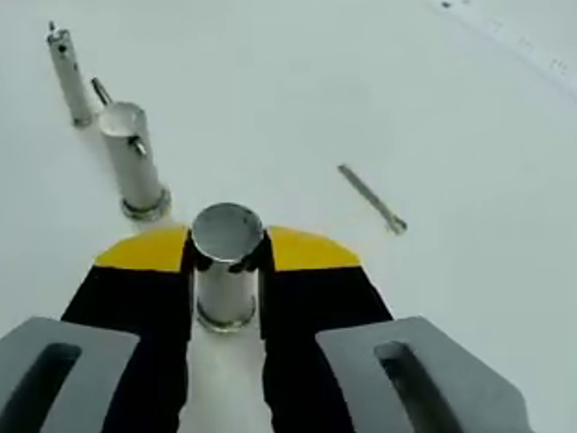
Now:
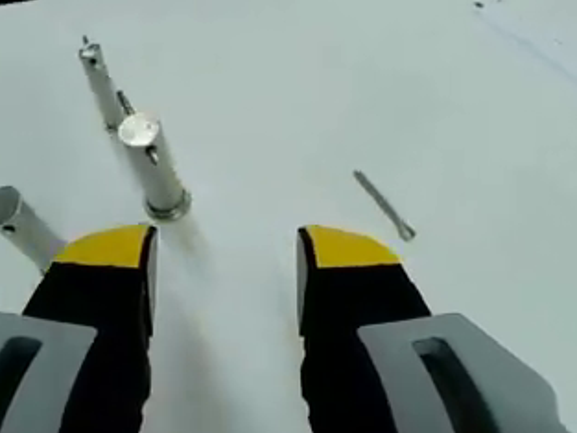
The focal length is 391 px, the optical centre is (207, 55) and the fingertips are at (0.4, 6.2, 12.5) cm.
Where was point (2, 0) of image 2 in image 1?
out of view
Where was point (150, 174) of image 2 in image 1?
[128, 170]
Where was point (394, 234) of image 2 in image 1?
[382, 227]
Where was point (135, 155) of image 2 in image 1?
[114, 148]
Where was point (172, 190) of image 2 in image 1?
[151, 188]
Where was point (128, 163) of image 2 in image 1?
[103, 157]
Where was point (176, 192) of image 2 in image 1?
[154, 190]
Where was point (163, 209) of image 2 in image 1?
[141, 208]
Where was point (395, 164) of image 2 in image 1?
[376, 157]
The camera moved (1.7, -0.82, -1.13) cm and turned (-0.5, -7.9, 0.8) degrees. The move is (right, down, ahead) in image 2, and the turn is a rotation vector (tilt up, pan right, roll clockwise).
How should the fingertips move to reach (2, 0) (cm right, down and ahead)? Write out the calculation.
Same point in image 1: out of view, so can't triangulate
Estimated depth: about 23.7 cm
Right of the camera: about -13.9 cm
Down from the camera: about -3.7 cm
Offset = (right, down, depth) - fingertips = (-13.9, -3.7, 23.7) - (0.4, 6.2, 12.5) = (-14.3, -9.9, 11.2) cm
Would the fingertips close on that exact spot? no
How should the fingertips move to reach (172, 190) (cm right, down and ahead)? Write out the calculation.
Same point in image 1: (151, 188)
Lens distortion: small
Without the rotation = (151, 188) rotated by (0.5, 7.9, -0.8) degrees = (207, 183)
Shift in x = 207 - 172 = 35 px
Pixels from centre = 207 - 207 = 0 px
Depth = (focal length * move right - pixels from centre * move ahead) / shift = (391 * 1.7 - 0 * (-1.13)) / 35 = (664.7 - 0) / 35 = 664.7 / 35 = 19.0 cm
Right of the camera: about -1.8 cm
Down from the camera: about 6.9 cm
Offset = (right, down, depth) - fingertips = (-1.8, 6.9, 19.0) - (0.4, 6.2, 12.5) = (-2.2, 0.7, 6.5) cm
Would the fingertips close on that exact spot? no
